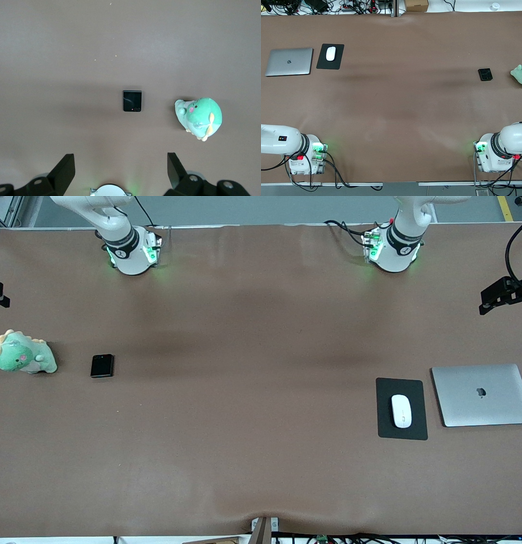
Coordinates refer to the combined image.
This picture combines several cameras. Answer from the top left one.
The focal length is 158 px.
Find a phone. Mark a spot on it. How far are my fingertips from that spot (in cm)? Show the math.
Where the fingertips would meet: pixel (121, 155), depth ≈ 16.4 cm
Phone: pixel (132, 101), depth ≈ 62.2 cm
Forward = object depth - fingertip depth = 62.2 - 16.4 = 45.8 cm
Right of the fingertips ≈ 1.4 cm
Down from the fingertips ≈ -5.0 cm
Straight-line distance = √(forward² + right² + down²) = √(45.8² + 1.4² + (-5.0)²) = 46.1 cm
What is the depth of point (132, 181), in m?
0.709
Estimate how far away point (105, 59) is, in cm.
60.1
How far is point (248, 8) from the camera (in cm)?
55.1
